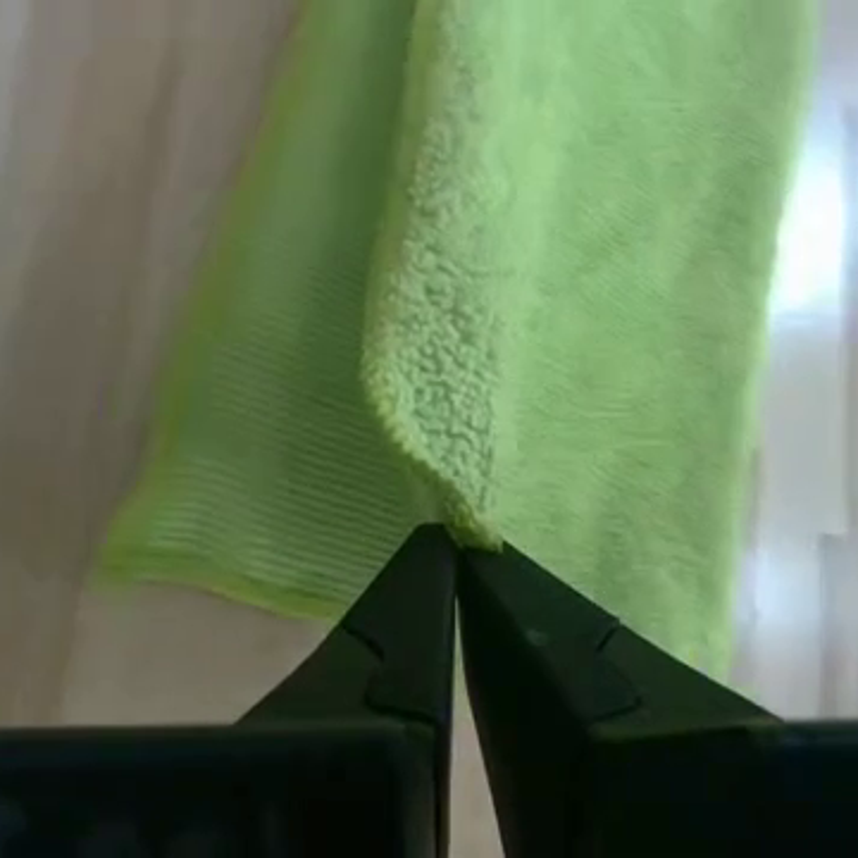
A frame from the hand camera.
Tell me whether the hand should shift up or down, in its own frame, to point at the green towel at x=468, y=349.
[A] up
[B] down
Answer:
[A]
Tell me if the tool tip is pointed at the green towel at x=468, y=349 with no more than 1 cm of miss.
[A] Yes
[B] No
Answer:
[B]
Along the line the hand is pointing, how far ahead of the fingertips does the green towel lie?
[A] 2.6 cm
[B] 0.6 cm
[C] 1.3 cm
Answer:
[A]
